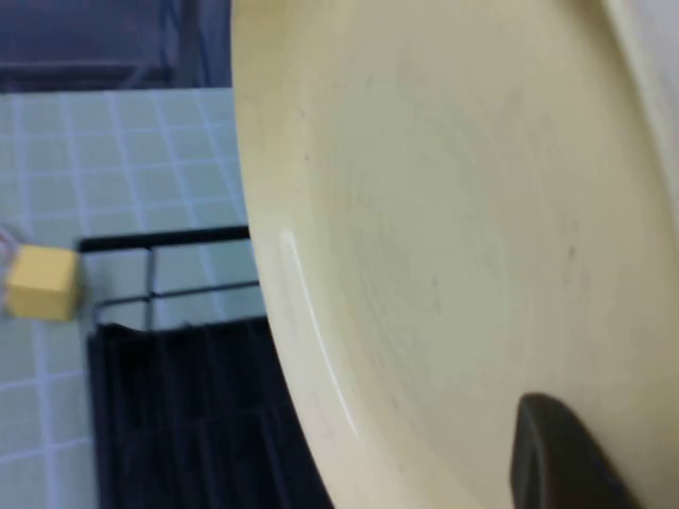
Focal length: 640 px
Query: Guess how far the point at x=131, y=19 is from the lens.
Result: approximately 52.9 inches
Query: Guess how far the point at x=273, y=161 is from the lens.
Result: approximately 8.9 inches
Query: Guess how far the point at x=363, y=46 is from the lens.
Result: approximately 6.8 inches
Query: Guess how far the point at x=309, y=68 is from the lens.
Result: approximately 7.9 inches
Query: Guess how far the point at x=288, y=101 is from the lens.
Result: approximately 8.5 inches
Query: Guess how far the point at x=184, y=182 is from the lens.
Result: approximately 19.6 inches
